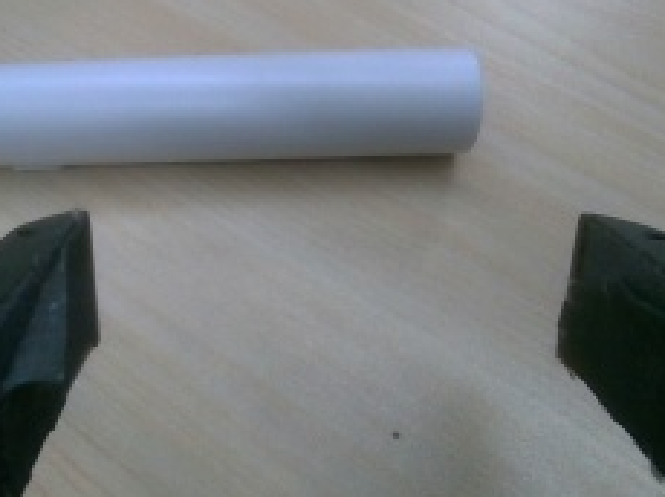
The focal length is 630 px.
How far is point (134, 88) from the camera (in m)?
0.144
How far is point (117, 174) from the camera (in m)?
0.160
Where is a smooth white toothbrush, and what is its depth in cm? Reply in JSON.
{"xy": [359, 102], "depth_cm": 14.2}
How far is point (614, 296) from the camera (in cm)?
8.4
